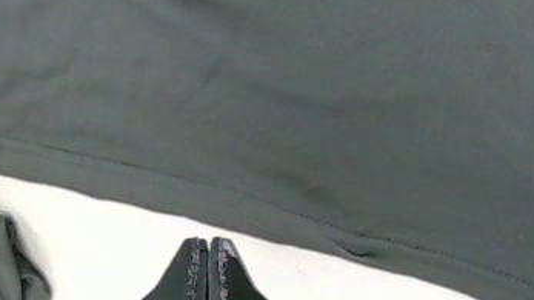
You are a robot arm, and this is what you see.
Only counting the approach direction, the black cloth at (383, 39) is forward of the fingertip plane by 0.087 m.
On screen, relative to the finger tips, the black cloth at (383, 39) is higher.
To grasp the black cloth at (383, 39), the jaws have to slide right.
